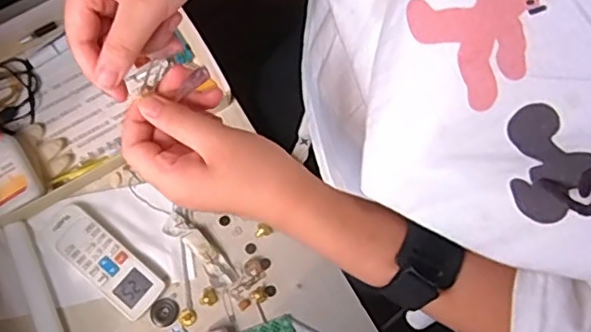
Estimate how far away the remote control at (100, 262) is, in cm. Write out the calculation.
Edge pixels: (54, 215), (153, 305)
Real size parallel to the image plane ≈ 15.1 cm
Apparent size = √((153 − 54)² + (305 − 215)²) = 134 px
Focal length ≈ 600 px
Depth = focal length × real size ÷ apparent size = 600 × 15.1 ÷ 134 = 67.6 cm
